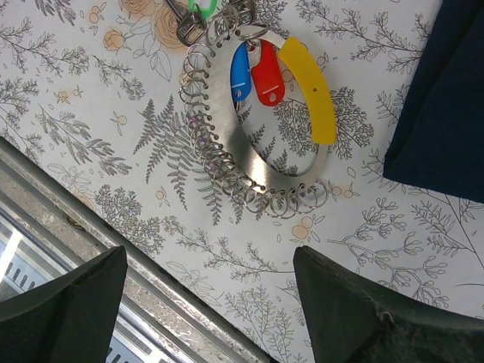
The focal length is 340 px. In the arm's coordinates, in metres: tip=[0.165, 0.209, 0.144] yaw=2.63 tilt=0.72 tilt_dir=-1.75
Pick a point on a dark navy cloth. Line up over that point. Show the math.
Dark navy cloth: at (435, 154)
Spot straight below the gripper: (258, 201)
Offset right in the image ≈ 0.117 m
Offset up in the image ≈ 0.041 m
Image right, in the arm's axes = (cos(yaw), sin(yaw)) = (cos(2.63), sin(2.63)) = (-0.872, 0.490)
Image up, in the arm's axes = (-sin(yaw), cos(yaw)) = (-0.490, -0.872)
Move = offset right × image right + offset up × image up = 0.117 × (-0.872, 0.490) + 0.041 × (-0.490, -0.872) = (-0.122, 0.022) m
Target = tip + move = (0.165, 0.209) + (-0.122, 0.022) = (0.043, 0.231) m
Distance to move = √((-0.122)² + 0.022²) = 0.124 m
Lined up before the move (within 0.02 m)? 0.124 ≥ 0.02, so no
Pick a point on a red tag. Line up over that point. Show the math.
Red tag: at (265, 73)
Spot straight below the gripper: (258, 201)
Offset right in the image ≈ 0.005 m
Offset up in the image ≈ 0.098 m
Image right, in the arm's axes = (cos(yaw), sin(yaw)) = (cos(2.63), sin(2.63)) = (-0.872, 0.490)
Image up, in the arm's axes = (-sin(yaw), cos(yaw)) = (-0.490, -0.872)
Move = offset right × image right + offset up × image up = 0.005 × (-0.872, 0.490) + 0.098 × (-0.490, -0.872) = (-0.052, -0.083) m
Target = tip + move = (0.165, 0.209) + (-0.052, -0.083) = (0.113, 0.126) m
Distance to move = √((-0.052)² + (-0.083)²) = 0.098 m
Lined up before the move (within 0.02 m)? 0.098 ≥ 0.02, so no
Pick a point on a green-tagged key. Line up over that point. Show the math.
Green-tagged key: at (206, 12)
Spot straight below the gripper: (258, 201)
Offset right in the image ≈ -0.042 m
Offset up in the image ≈ 0.146 m
Image right, in the arm's axes = (cos(yaw), sin(yaw)) = (cos(2.63), sin(2.63)) = (-0.872, 0.490)
Image up, in the arm's axes = (-sin(yaw), cos(yaw)) = (-0.490, -0.872)
Move = offset right × image right + offset up × image up = -0.042 × (-0.872, 0.490) + 0.146 × (-0.490, -0.872) = (-0.035, -0.148) m
Target = tip + move = (0.165, 0.209) + (-0.035, -0.148) = (0.130, 0.061) m
Distance to move = √((-0.035)² + (-0.148)²) = 0.152 m
Lined up before the move (within 0.02 m)? 0.152 ≥ 0.02, so no
